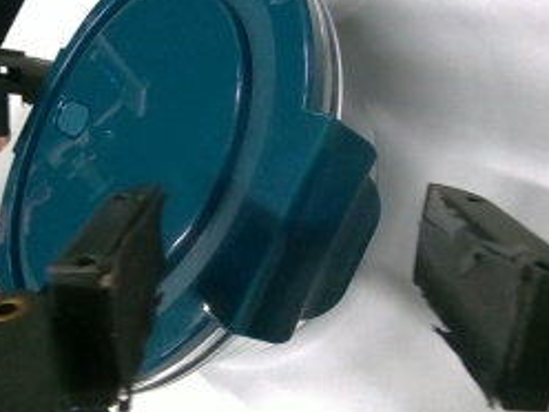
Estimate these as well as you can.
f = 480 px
Operator: From this vantage point, how far off is point 74,173?
A) 16.4 cm B) 9.1 cm C) 5.0 cm
Robot: A)
Operator: What is the distance between the camera and point 96,304?
A) 4.3 cm B) 2.8 cm C) 6.6 cm
Robot: C)
Operator: For my depth test, please say which of point 246,67 and point 91,114 is the farther object.
A) point 91,114 B) point 246,67
Robot: A)
